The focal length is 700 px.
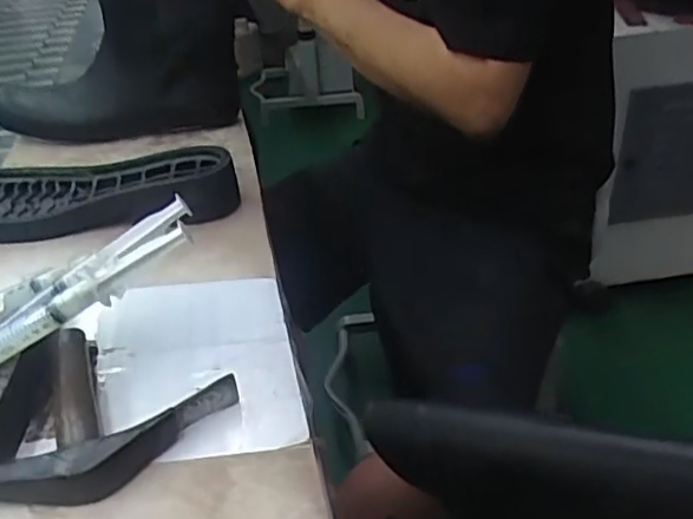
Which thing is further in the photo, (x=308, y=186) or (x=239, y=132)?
(x=308, y=186)

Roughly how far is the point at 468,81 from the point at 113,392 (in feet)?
1.492

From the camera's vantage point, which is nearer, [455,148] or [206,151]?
[206,151]

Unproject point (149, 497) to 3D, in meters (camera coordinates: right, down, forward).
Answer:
(-0.106, 0.127, 0.374)

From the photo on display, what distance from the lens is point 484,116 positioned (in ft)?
2.456

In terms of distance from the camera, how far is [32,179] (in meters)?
0.676

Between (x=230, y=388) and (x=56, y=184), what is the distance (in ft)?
1.168

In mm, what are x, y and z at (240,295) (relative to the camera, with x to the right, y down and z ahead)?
(-80, 27, 522)

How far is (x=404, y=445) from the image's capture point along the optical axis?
0.439 meters

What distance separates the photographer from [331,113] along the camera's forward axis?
283.7cm

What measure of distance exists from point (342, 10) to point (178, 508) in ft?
1.730

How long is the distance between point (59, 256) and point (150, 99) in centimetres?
24.8

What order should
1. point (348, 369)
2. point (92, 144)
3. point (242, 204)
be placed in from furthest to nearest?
point (348, 369)
point (92, 144)
point (242, 204)

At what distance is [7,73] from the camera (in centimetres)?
120.4

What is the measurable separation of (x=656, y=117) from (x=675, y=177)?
154 millimetres

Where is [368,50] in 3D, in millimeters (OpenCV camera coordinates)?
(24, -222, 738)

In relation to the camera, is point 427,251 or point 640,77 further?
point 640,77

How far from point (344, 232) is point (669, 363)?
93.6 cm

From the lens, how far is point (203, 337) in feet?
1.565

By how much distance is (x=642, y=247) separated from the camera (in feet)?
5.152

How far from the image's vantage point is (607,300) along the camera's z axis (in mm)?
1635

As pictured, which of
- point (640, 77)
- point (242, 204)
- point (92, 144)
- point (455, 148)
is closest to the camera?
point (242, 204)

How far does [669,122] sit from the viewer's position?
138.8cm
